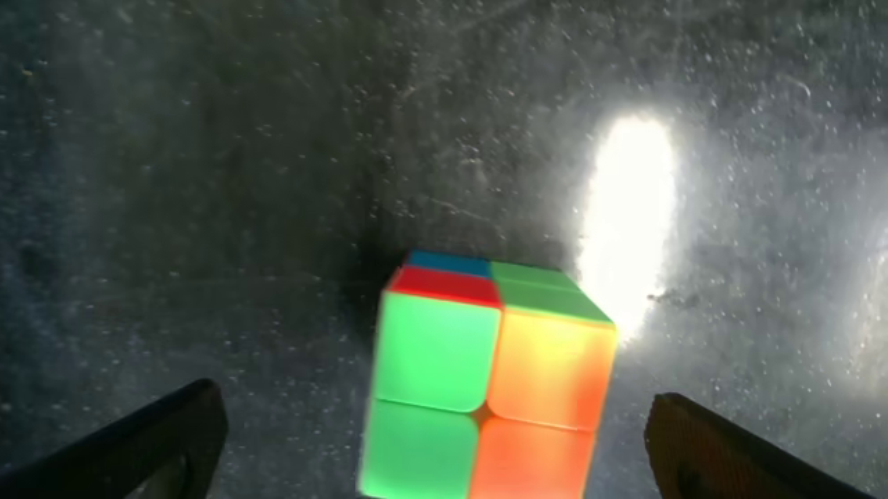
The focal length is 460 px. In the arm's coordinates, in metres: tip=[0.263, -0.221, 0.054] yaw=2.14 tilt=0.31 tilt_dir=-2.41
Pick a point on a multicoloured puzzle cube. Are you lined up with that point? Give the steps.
Multicoloured puzzle cube: at (486, 377)
Spot straight below the gripper: (443, 390)
Gap right in the picture ~ 0.009 m
Gap up in the picture ~ 0.004 m
Picture right, in the arm's axes = (cos(yaw), sin(yaw)) = (cos(2.14), sin(2.14)) = (-0.539, 0.842)
Picture up, in the arm's axes = (-sin(yaw), cos(yaw)) = (-0.842, -0.539)
Move = gap right * picture right + gap up * picture up = 0.009 * (-0.539, 0.842) + 0.004 * (-0.842, -0.539) = (-0.008, 0.005) m
New position = tip + move = (0.263, -0.221) + (-0.008, 0.005) = (0.255, -0.216) m
Distance to move = sqrt((-0.008)**2 + 0.005**2) = 0.009 m
Lined up (within 0.02 m)? 0.009 < 0.02, so yes
